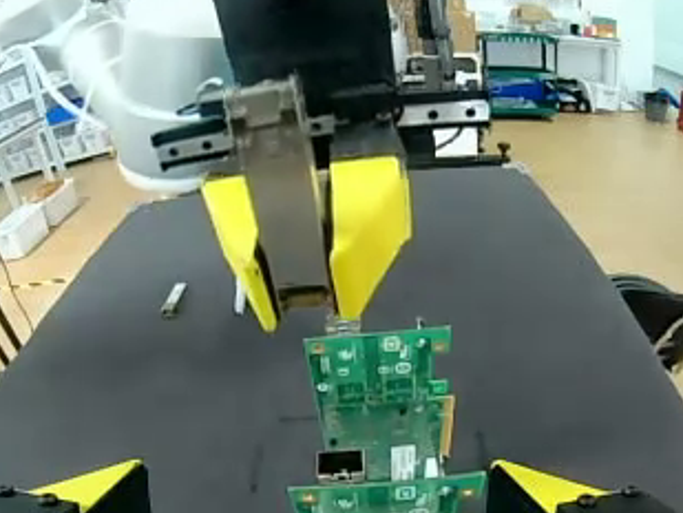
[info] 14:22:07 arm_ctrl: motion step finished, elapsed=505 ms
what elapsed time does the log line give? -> the log line gives an elapsed time of 505 ms.
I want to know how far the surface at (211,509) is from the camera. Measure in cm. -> 27.8
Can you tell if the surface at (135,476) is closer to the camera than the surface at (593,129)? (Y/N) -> Y.
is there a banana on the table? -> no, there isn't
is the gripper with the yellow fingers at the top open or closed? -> its yellow fingers are slightly apart, so it's partly open.
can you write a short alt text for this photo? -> a robot gripper with yellow fingertips reaches over a dark table with green circuit boards on it.
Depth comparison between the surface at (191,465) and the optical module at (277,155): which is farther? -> surface at (191,465)
